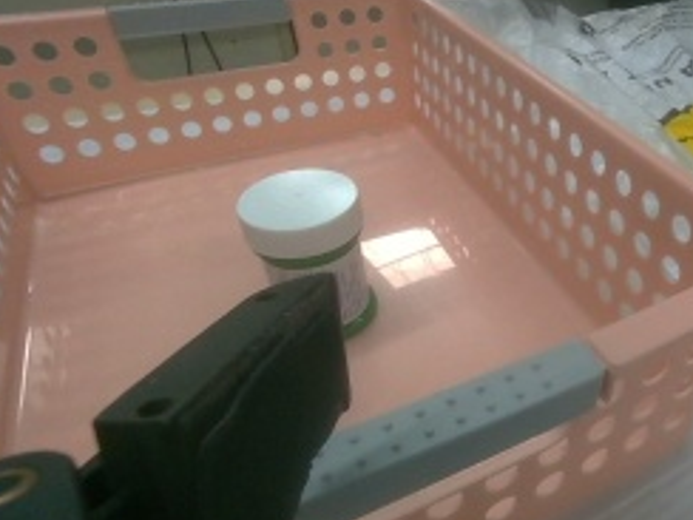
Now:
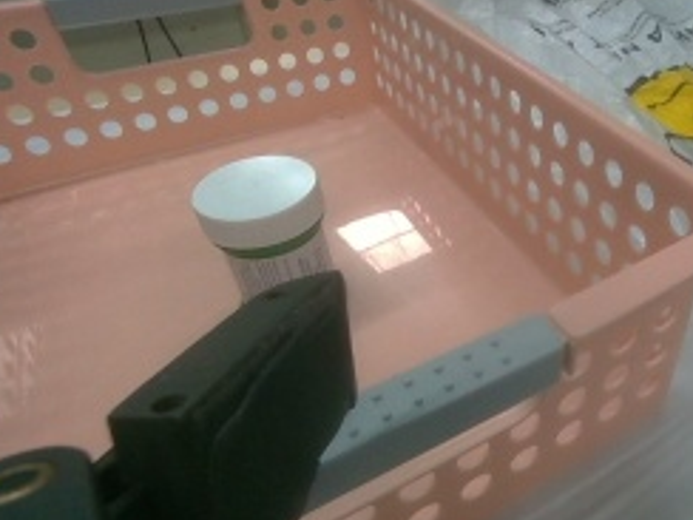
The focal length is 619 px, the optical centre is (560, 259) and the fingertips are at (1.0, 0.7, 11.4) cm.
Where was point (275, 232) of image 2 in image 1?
[315, 243]
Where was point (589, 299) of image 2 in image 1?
[625, 329]
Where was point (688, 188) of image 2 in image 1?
out of view
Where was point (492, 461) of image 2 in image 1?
[519, 485]
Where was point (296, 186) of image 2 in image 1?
[338, 199]
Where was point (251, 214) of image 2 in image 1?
[293, 224]
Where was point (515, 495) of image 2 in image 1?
out of view
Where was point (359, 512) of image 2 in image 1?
out of view
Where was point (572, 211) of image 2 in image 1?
[605, 239]
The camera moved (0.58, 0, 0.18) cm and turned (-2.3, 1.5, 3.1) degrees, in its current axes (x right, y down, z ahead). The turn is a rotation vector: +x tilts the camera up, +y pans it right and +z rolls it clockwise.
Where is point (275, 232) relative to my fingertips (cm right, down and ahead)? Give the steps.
In image 1: (315, 243)
Lens distortion: small
Without the rotation = (315, 243) rotated by (2.3, -1.5, -3.1) degrees = (295, 232)
Shift in x = 295 - 275 = 20 px
Pixels from centre = 295 - 560 = -265 px
Depth = (focal length * move right - pixels from centre * move ahead) / shift = (619 * 0.58 - (-265) * 0.18) / 20 = (359.02 - (-47.7)) / 20 = 406.72 / 20 = 20.3 cm
Right of the camera = (x - centre x) * depth / focal length = (275 - 560) * 20.3 / 619 = -9.3 cm
Down from the camera = (y - centre y) * depth / focal length = (232 - 259) * 20.3 / 619 = -0.9 cm
Offset = (right, down, depth) - fingertips = (-9.3, -0.9, 20.3) - (1.0, 0.7, 11.4) = (-10.3, -1.6, 8.9) cm
Between the fingers? no
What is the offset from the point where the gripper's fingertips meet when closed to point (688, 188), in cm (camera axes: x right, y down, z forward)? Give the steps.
In image 1: out of view, so can't triangulate
Estimated depth ~ 16.9 cm
Right of the camera = (x - centre x) * depth / focal length = (688 - 560) * 16.9 / 619 = 3.5 cm
Down from the camera = (y - centre y) * depth / focal length = (188 - 259) * 16.9 / 619 = -1.9 cm
Offset = (right, down, depth) - fingertips = (3.5, -1.9, 16.9) - (1.0, 0.7, 11.4) = (2.5, -2.6, 5.5) cm
Between the fingers? no
